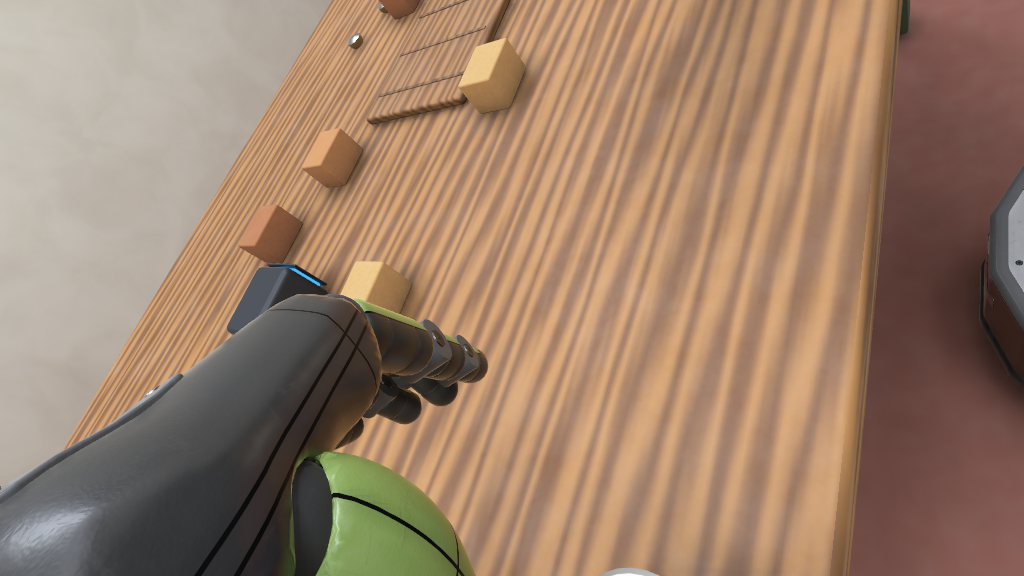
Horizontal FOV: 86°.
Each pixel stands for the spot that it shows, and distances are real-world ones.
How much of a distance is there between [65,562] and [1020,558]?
3.858ft

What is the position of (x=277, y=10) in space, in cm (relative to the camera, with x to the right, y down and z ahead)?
(-140.1, -165.7, 329.8)

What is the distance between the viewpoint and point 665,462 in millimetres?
376

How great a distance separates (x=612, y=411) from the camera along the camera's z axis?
0.414 meters

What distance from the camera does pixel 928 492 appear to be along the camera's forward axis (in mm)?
919

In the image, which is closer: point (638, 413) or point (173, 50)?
point (638, 413)

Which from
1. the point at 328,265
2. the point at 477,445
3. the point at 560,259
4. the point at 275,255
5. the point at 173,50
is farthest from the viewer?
the point at 173,50

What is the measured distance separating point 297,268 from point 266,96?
307.4 centimetres

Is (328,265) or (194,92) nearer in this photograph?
(328,265)

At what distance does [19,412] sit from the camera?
7.992 ft

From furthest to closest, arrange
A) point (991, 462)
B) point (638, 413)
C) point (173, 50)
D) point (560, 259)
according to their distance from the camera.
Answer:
point (173, 50)
point (991, 462)
point (560, 259)
point (638, 413)

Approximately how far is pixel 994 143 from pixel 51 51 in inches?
134.62

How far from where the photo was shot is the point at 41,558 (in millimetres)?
60

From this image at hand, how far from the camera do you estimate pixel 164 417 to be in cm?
8.5

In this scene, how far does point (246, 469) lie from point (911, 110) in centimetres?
155.8

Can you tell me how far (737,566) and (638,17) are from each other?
556mm

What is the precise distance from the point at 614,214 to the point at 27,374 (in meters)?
3.007

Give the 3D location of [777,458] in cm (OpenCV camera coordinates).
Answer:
(16.4, 10.5, 34.0)

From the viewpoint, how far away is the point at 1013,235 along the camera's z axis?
0.810 metres

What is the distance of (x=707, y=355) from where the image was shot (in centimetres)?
39.5

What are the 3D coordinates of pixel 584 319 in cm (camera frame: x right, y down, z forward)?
(6.1, 2.7, 46.8)

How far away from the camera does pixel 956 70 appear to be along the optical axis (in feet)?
4.049
